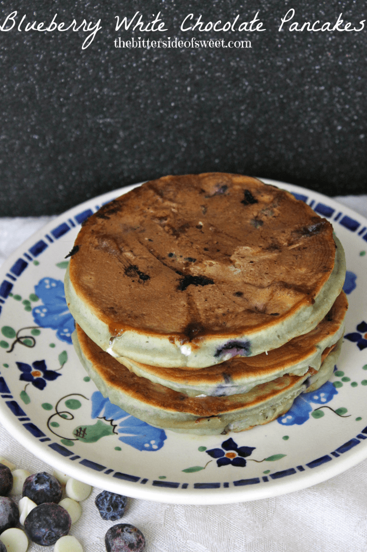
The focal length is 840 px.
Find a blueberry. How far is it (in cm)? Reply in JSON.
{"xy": [47, 524], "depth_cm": 30.4}
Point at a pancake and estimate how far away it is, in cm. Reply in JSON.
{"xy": [202, 270], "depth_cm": 32.7}
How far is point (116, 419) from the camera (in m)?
0.326
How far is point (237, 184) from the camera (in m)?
0.368
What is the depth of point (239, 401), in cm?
31.6
